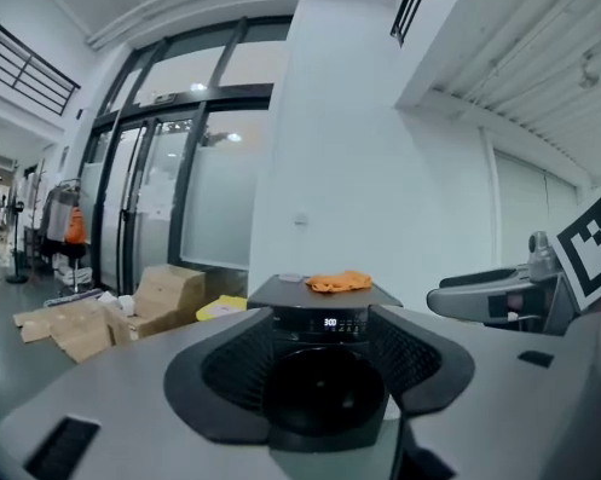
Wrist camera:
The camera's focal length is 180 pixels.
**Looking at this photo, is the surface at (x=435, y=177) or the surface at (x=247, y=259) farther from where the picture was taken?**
the surface at (x=247, y=259)

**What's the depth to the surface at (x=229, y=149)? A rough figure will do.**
~184 cm

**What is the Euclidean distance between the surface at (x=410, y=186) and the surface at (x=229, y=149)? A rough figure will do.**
~190 cm

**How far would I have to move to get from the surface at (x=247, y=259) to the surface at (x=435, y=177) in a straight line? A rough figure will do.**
~196 cm

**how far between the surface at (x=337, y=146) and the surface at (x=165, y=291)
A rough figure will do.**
~188 cm

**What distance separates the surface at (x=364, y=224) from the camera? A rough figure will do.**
~139 cm

